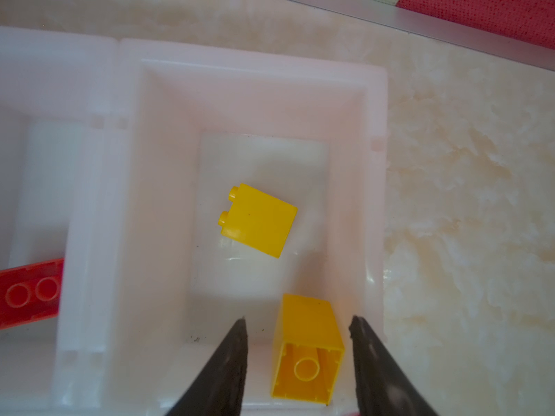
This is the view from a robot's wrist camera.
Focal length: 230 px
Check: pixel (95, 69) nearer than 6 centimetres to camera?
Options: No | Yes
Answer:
No
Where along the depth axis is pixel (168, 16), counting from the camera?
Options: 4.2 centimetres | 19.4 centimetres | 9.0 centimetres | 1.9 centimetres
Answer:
19.4 centimetres
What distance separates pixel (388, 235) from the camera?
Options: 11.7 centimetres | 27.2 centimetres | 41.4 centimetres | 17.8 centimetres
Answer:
17.8 centimetres
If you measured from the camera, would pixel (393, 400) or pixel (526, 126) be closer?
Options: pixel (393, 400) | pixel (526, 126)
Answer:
pixel (393, 400)
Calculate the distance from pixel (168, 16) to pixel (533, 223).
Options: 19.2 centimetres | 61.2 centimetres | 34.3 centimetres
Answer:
34.3 centimetres
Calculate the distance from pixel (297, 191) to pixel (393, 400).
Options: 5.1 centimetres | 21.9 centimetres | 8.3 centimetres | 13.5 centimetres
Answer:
13.5 centimetres
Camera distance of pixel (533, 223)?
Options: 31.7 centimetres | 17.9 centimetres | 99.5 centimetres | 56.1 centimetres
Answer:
17.9 centimetres
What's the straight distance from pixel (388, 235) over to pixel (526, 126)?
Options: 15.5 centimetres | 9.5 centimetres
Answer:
15.5 centimetres
